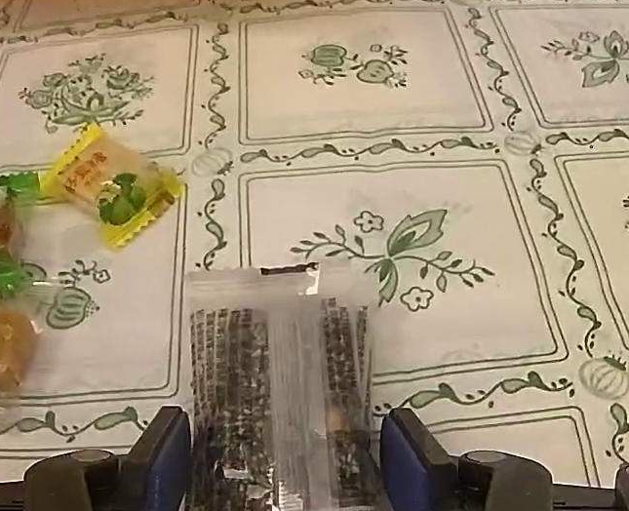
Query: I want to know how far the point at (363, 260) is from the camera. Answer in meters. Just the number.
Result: 0.201
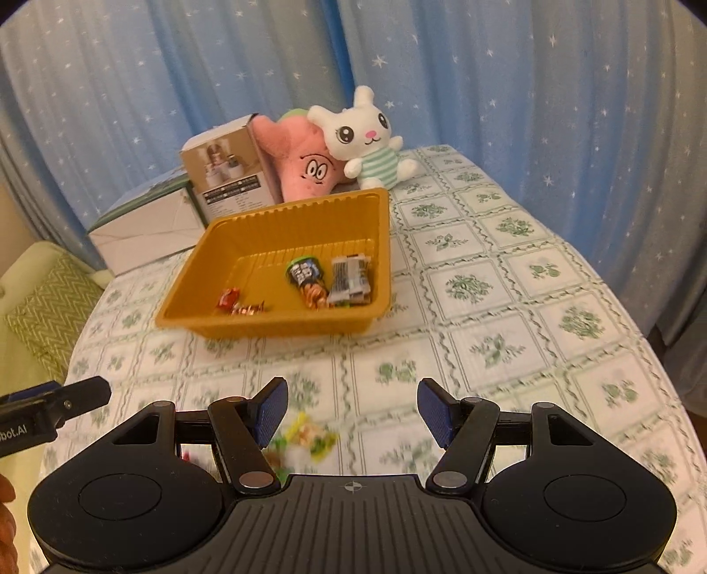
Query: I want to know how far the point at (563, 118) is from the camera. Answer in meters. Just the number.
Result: 0.558
